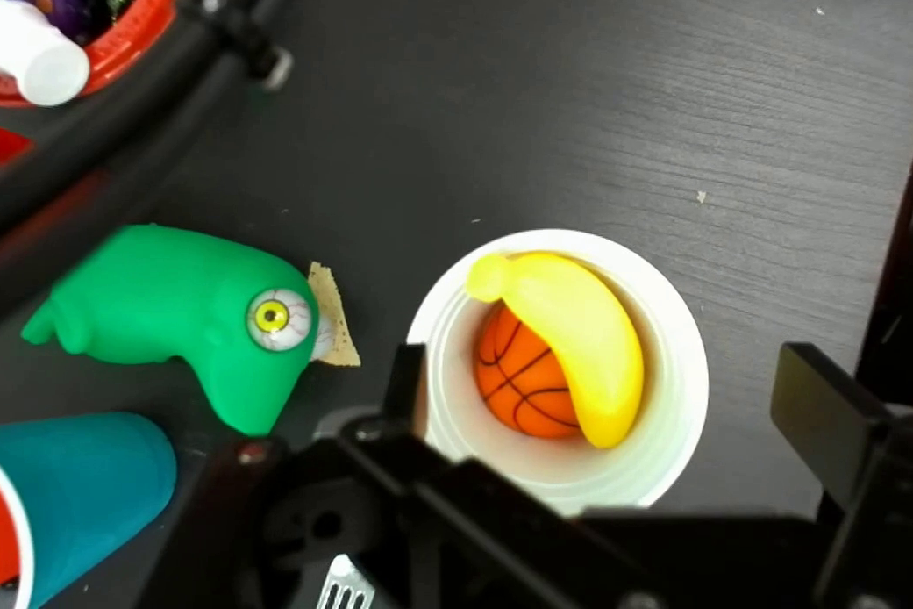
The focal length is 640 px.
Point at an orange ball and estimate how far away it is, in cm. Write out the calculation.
Location: (517, 381)
Endpoints: (488, 316), (548, 437)
Size in the image = sqrt((548 - 488)^2 + (437 - 316)^2) = 135 px
Real size ≈ 5.5 cm
Depth = focal length * real size / size in the image = 640 * 5.5 / 135 = 26.1 cm
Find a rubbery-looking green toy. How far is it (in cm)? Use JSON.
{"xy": [174, 302], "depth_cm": 27.8}
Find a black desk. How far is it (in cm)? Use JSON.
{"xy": [630, 127], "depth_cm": 32.0}
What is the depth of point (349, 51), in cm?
33.4
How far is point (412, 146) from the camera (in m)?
0.33
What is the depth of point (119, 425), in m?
0.32
